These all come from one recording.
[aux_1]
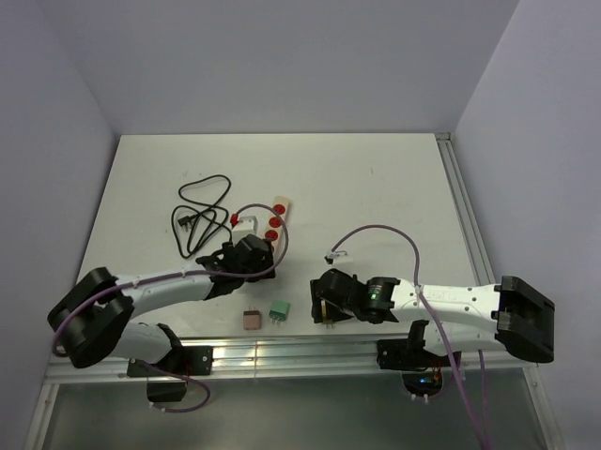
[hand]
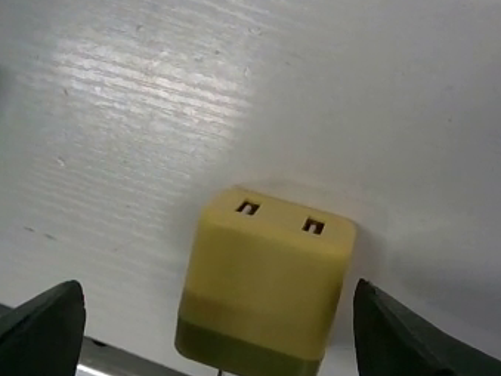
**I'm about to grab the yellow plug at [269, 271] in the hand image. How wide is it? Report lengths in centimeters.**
4.0 cm

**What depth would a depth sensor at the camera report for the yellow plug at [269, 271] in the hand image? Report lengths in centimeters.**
14.6 cm

